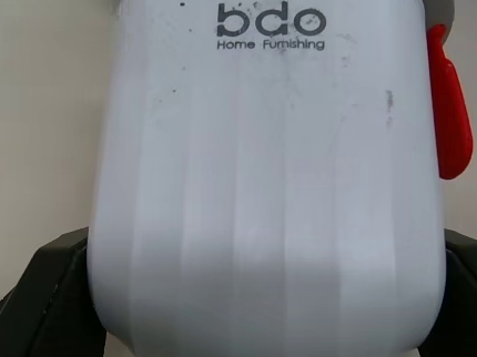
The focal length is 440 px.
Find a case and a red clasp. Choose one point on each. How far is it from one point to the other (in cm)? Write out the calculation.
Case: at (273, 199), depth ≈ 6.7 cm
Red clasp: at (448, 112), depth ≈ 8.4 cm
Difference across the image ≈ 4.1 cm
Depth difference = 8.4 - 6.7 = 1.7 cm
Straight-line distance = √(difference across the image² + depth difference²) = √(4.1² + 1.7²) = 4.4 cm
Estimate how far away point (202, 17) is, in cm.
7.8
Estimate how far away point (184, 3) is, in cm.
7.9
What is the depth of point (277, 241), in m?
0.065
